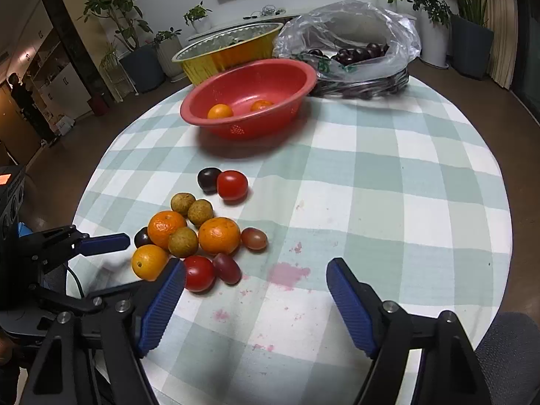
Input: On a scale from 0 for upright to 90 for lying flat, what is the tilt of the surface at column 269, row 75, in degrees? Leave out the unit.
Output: 23
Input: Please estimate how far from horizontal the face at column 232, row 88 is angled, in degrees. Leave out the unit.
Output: 65
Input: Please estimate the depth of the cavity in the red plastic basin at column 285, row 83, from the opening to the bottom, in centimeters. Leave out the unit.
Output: 5.5
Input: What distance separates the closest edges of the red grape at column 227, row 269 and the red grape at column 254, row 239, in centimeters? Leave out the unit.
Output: 1.7
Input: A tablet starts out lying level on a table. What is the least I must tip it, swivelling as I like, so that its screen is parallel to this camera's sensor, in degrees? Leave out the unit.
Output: 38
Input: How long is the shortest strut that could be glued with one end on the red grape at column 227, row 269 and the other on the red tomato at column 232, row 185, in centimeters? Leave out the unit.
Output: 6.3
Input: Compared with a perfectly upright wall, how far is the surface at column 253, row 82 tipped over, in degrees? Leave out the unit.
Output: 28
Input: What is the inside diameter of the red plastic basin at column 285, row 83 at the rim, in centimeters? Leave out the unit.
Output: 18.1
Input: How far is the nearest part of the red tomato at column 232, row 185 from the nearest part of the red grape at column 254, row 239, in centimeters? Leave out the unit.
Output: 4.3
